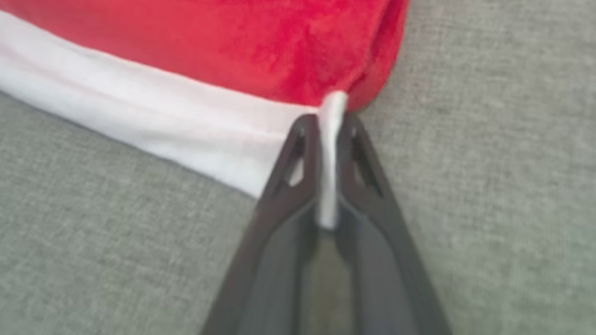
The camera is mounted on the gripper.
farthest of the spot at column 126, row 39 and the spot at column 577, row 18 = the spot at column 126, row 39
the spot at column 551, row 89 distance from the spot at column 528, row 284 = 39 mm
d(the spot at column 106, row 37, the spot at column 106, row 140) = 28 mm
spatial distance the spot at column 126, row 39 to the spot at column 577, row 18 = 105 mm
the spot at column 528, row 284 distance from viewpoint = 76 mm
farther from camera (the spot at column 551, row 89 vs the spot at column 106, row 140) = the spot at column 106, row 140
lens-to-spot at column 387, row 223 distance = 72 mm
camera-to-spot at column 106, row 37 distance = 114 mm
